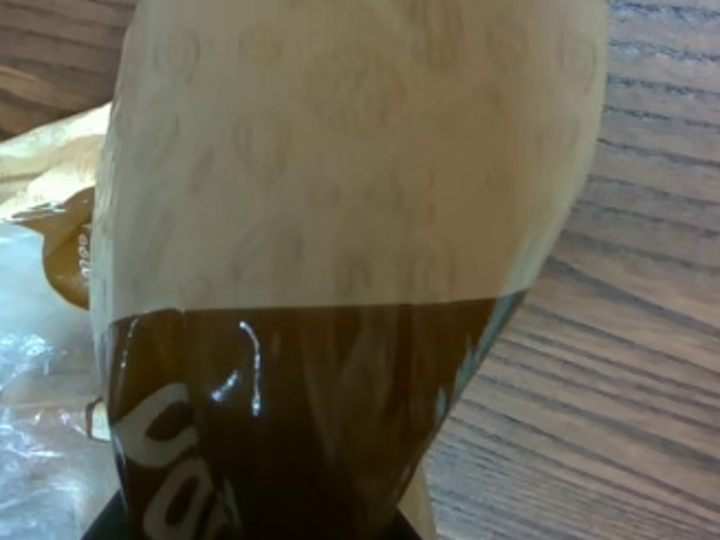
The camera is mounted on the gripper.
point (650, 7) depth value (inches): 6.0
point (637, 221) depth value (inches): 6.6
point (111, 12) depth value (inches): 6.5
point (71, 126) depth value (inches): 6.8
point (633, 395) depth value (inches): 7.1
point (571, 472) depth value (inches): 7.5
